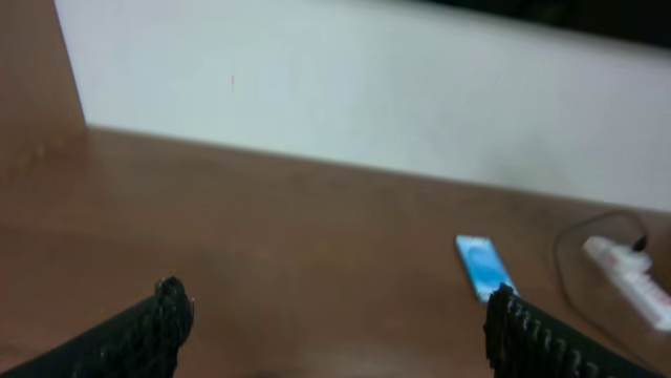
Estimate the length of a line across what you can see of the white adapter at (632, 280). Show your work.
True size ≈ 7.5 cm
Endpoints: (621, 291), (650, 265)
Size in pixels = sqrt((650 - 621)^2 + (291 - 265)^2) = 39 px
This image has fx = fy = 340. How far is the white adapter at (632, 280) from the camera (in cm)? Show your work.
Distance from the camera = focal length * true size / size in pixels = 340 * 7.5 / 39 = 65.4 cm
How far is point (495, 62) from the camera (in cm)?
74.2
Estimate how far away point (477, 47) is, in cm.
72.4
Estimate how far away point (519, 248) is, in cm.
70.3
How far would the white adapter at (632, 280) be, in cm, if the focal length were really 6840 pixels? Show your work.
Distance from the camera = focal length * true size / size in pixels = 6840 * 7.5 / 39 = 1315.4 cm
